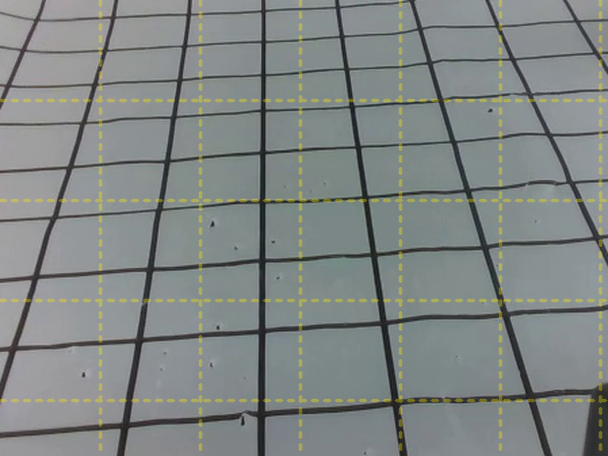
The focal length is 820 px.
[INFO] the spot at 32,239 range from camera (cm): 39.0
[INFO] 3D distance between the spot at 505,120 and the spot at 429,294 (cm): 14.0
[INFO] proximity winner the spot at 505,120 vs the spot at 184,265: spot at 184,265
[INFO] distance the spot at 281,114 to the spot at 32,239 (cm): 15.2
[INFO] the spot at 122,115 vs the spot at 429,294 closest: spot at 429,294
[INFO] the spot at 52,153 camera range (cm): 44.3
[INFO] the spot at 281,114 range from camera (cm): 46.2
